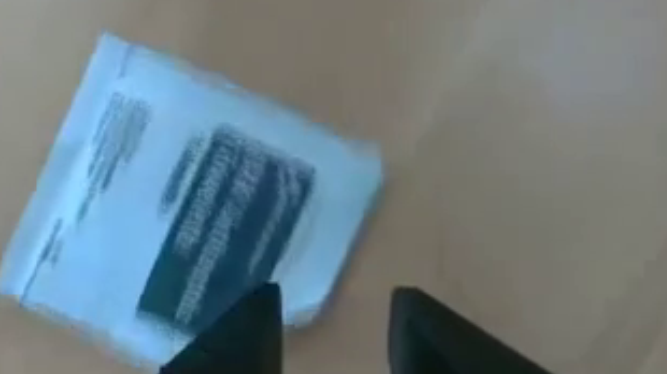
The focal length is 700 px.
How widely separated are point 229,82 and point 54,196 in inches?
1.50

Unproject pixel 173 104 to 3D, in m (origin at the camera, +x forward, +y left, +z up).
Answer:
(0.125, 0.029, 0.015)

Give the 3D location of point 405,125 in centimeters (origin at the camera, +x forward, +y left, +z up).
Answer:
(12.7, -1.3, 1.1)

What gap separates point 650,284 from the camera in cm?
12.7

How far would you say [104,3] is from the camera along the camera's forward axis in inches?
4.95

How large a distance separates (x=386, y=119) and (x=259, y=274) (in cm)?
3.6

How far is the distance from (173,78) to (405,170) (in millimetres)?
45

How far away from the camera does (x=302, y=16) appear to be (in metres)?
0.127

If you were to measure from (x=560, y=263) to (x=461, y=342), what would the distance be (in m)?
0.049

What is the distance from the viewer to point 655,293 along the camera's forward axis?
0.127 m

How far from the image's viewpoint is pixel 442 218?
12.7cm

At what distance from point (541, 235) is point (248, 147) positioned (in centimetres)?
5.5

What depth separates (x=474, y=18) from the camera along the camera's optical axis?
0.418ft

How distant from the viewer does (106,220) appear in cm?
12.4

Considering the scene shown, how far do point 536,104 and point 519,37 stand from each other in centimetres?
1.2

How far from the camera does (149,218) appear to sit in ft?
0.408

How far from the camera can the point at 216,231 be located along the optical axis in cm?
12.5

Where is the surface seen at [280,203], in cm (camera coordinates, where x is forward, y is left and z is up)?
(12.5, 1.0, -0.3)
